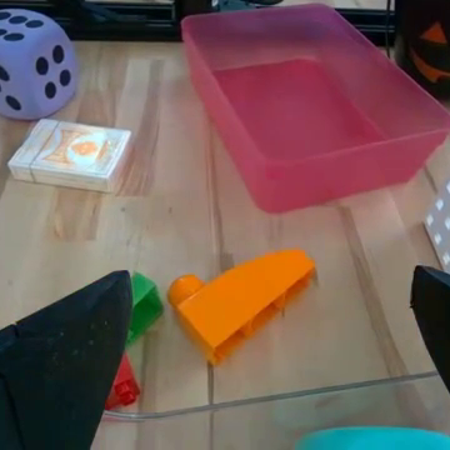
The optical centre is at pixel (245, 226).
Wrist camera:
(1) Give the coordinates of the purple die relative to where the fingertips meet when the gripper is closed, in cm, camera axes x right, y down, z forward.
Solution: (-21.7, -17.1, 25.7)
